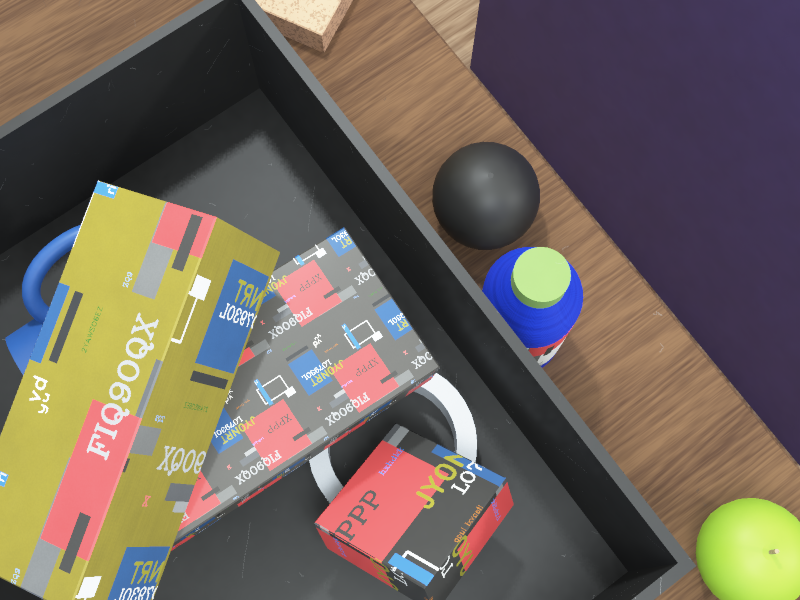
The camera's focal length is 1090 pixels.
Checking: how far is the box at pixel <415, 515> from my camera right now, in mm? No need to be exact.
The picture puts the box at pixel <415, 515> at a depth of 585mm.
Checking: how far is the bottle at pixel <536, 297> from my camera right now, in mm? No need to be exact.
The picture puts the bottle at pixel <536, 297> at a depth of 566mm.
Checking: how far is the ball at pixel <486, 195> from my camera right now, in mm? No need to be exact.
The picture puts the ball at pixel <486, 195> at a depth of 643mm.
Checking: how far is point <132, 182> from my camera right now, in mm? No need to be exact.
The picture puts point <132, 182> at a depth of 710mm.
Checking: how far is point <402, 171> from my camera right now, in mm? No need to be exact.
The picture puts point <402, 171> at a depth of 716mm.
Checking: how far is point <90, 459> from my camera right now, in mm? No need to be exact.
The picture puts point <90, 459> at a depth of 493mm.
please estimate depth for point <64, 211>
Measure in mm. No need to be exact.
The camera sees point <64, 211> at a depth of 701mm.
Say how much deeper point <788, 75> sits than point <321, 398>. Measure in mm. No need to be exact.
The difference in camera distance, point <788, 75> minus point <321, 398>, is 469mm.
